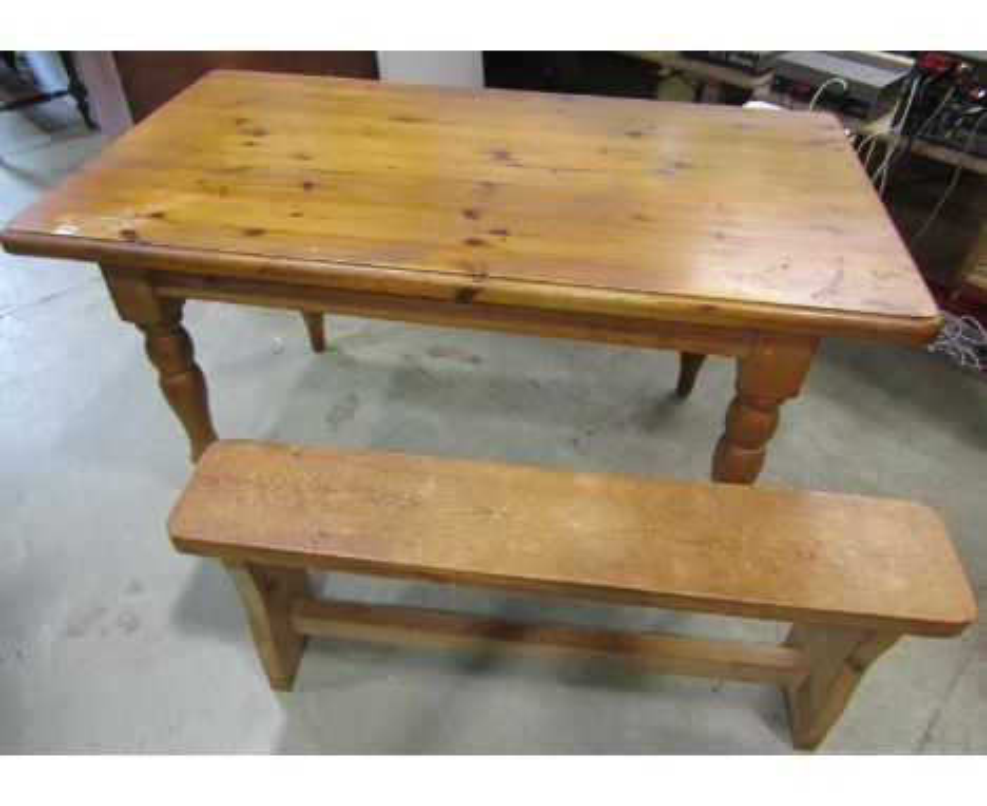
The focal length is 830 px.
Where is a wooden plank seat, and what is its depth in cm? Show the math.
Position in the image: (574, 555)
Opposite edges: (169, 524), (973, 606)
Size in pixels = √((973 − 169)² + (606 − 524)²) = 808 px
Real size ≈ 116.9 cm
Distance = focal length × real size / size in pixels = 830 × 116.9 / 808 = 120.1 cm
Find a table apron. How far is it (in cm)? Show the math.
Position in the image: (460, 315)
Opposite edges: (148, 277), (751, 344)
Size in pixels = √((751 − 148)² + (344 − 277)²) = 607 px
Real size ≈ 94.7 cm
Distance = focal length × real size / size in pixels = 830 × 94.7 / 607 = 129.5 cm
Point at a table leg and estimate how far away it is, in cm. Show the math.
Position in the image: (165, 351)
Opposite edges: (125, 269), (211, 442)
Size in pixels = √((211 − 125)² + (442 − 269)²) = 193 px
Real size ≈ 34.8 cm
Distance = focal length × real size / size in pixels = 830 × 34.8 / 193 = 149.7 cm
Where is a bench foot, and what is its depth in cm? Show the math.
Position in the image: (827, 676)
Opposite edges: (794, 745), (853, 629)
Size in pixels = √((853 − 794)² + (745 − 629)²) = 130 px
Real size ≈ 21.1 cm
Distance = focal length × real size / size in pixels = 830 × 21.1 / 130 = 134.7 cm
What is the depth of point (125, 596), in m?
1.62
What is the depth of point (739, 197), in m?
1.38
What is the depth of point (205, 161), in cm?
143.9
